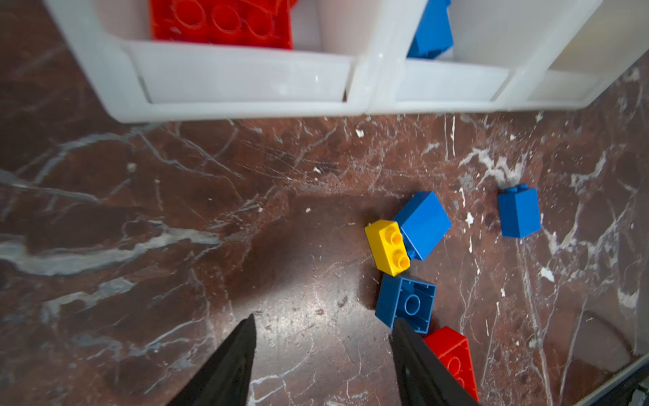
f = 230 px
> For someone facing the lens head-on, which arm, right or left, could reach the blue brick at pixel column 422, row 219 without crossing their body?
left
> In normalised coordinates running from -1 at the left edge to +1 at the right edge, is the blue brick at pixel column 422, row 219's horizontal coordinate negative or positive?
positive
